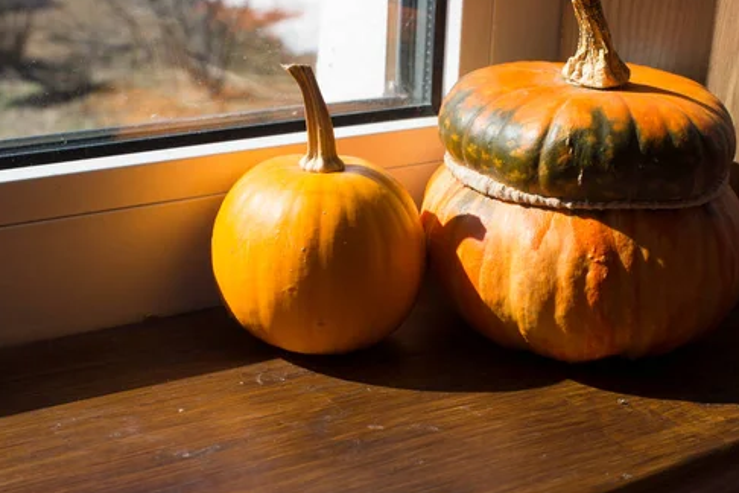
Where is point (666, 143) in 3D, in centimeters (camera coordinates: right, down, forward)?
(25, -9, 89)

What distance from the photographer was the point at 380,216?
0.95 meters

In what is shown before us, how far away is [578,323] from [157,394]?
0.37m

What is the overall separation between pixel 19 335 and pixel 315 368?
0.29 meters

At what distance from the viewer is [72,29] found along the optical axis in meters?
0.99

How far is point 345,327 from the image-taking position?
954 millimetres

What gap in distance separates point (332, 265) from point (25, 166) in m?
0.31

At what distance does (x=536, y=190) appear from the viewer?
0.92 meters

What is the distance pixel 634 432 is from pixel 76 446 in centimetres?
45

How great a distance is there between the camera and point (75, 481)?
80 cm

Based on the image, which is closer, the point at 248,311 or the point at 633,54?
the point at 248,311

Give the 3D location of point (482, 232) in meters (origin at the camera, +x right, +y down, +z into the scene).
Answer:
(0.10, -0.01, 0.96)

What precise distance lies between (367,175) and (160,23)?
260 millimetres

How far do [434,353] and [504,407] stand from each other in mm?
121

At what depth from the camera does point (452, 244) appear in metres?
0.99

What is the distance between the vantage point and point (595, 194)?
91 centimetres

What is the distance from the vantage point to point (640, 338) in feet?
3.07

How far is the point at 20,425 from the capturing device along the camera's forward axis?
0.88 meters

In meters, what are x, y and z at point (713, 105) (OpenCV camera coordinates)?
(0.31, -0.13, 0.96)

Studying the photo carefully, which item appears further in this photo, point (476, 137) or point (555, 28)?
point (555, 28)

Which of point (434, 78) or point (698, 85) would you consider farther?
point (434, 78)
